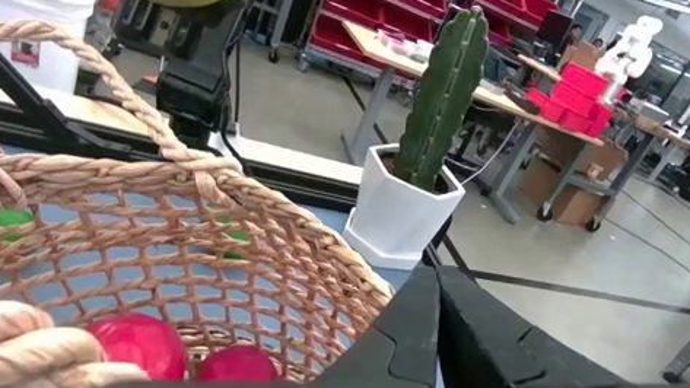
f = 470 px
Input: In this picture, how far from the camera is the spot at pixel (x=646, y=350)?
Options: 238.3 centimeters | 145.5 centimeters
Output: 238.3 centimeters
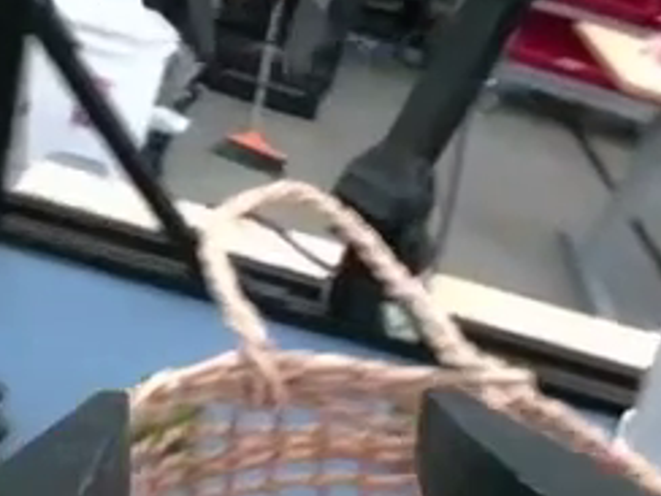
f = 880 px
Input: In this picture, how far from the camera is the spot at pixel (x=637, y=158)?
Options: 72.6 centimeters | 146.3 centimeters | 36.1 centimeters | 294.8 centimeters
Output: 294.8 centimeters
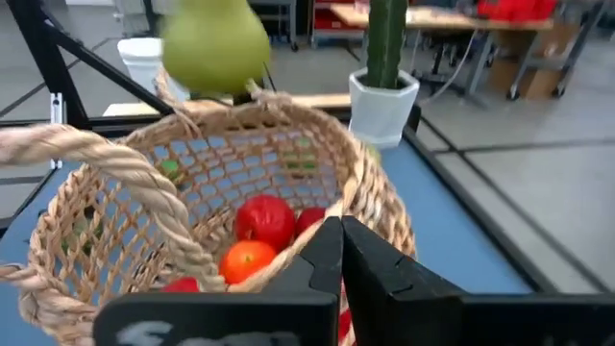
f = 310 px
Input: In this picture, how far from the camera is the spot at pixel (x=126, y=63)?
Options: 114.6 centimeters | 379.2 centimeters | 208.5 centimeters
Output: 208.5 centimeters
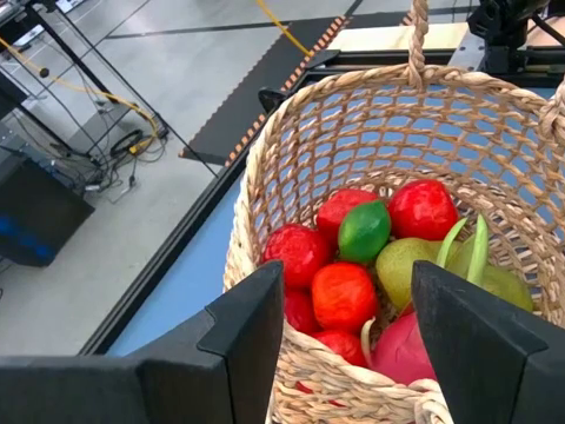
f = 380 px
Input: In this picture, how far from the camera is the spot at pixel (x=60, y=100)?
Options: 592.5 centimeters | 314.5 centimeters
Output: 314.5 centimeters
